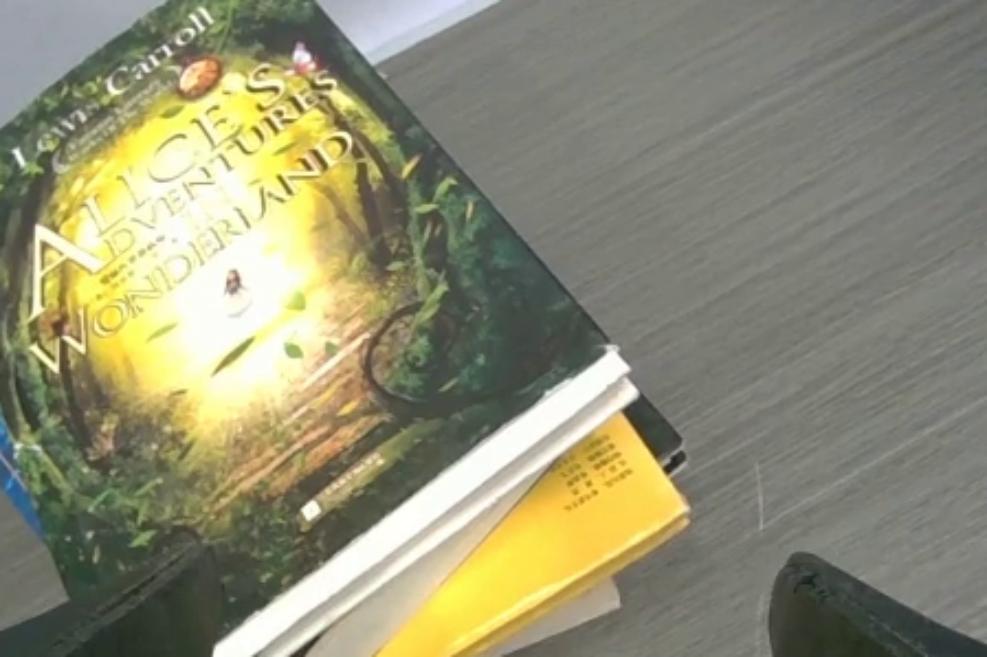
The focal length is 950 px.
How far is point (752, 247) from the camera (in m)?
0.410
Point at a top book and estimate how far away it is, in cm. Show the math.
Pixel: (295, 357)
Opposite edges: (30, 493), (447, 157)
Size in the image = √((447 - 30)² + (493 - 157)²) = 536 px
Physical size ≈ 14.8 cm
Depth = focal length × physical size / size in the image = 950 × 14.8 / 536 = 26.2 cm
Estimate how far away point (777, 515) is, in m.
0.356
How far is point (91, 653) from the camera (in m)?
0.106
